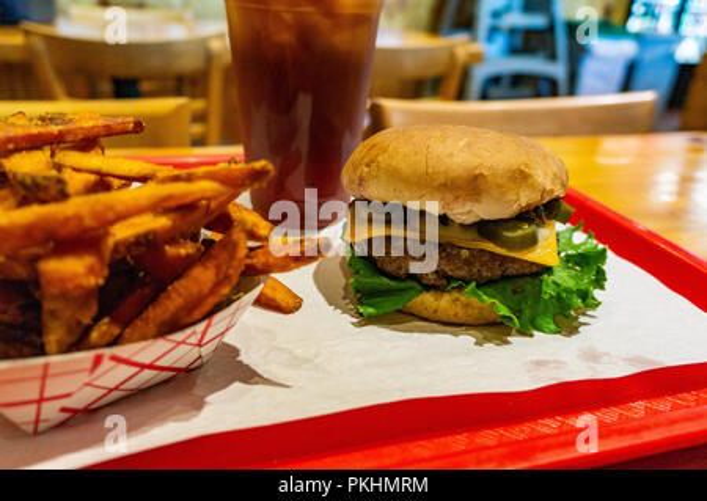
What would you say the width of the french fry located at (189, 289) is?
1.4 cm

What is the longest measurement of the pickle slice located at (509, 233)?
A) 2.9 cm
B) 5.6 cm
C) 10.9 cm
A

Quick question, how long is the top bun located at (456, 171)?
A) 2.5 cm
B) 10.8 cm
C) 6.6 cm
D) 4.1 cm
B

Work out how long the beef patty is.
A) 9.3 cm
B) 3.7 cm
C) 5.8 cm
A

